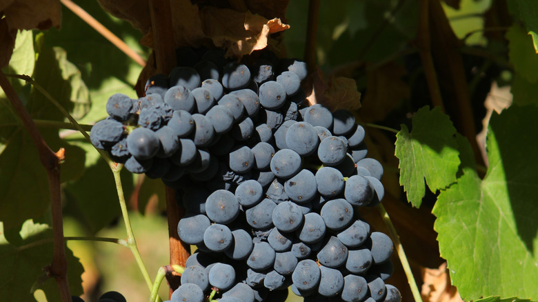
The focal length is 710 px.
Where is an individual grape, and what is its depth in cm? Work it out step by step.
Location: (222, 207)
Edges: (209, 195), (234, 218)
Size in pixels = √((234 - 209)² + (218 - 195)²) = 34 px
Real size ≈ 1.4 cm
Distance from the camera = focal length × real size / size in pixels = 710 × 1.4 / 34 = 29.2 cm
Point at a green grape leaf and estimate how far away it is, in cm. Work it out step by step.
Location: (427, 154)
Edges: (418, 207), (434, 107)
Size in pixels = √((434 - 418)² + (207 - 107)²) = 101 px
Real size ≈ 4.8 cm
Distance from the camera = focal length × real size / size in pixels = 710 × 4.8 / 101 = 33.7 cm
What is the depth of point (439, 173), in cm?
33.6
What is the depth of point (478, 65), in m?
0.49
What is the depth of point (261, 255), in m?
0.29
